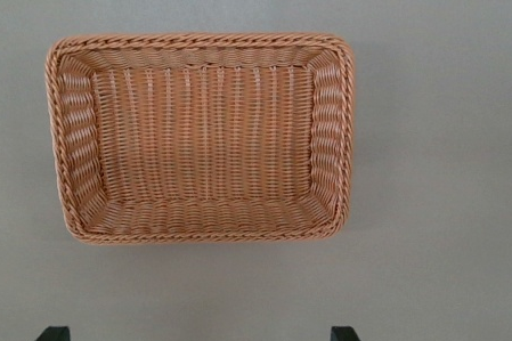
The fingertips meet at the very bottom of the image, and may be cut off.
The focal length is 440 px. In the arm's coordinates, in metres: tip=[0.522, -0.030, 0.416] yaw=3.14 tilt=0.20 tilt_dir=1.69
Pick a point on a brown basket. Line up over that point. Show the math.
Brown basket: pixel (194, 136)
Spot straight below the gripper: (212, 127)
Offset right in the image: about -0.024 m
Offset up in the image: about -0.011 m
Image right, in the arm's axes = (cos(yaw), sin(yaw)) = (cos(3.14), sin(3.14)) = (-1.000, 0.002)
Image up, in the arm's axes = (-sin(yaw), cos(yaw)) = (-0.002, -1.000)
Move = offset right * image right + offset up * image up = -0.024 * (-1.000, 0.002) + (-0.011) * (-0.002, -1.000) = (0.024, 0.011) m
New position = tip + move = (0.522, -0.030) + (0.024, 0.011) = (0.546, -0.019) m
Distance to move = sqrt(0.024^2 + 0.011^2) = 0.026 m
Lined up to begin with (within 0.02 m)? 0.026 >= 0.02, so no
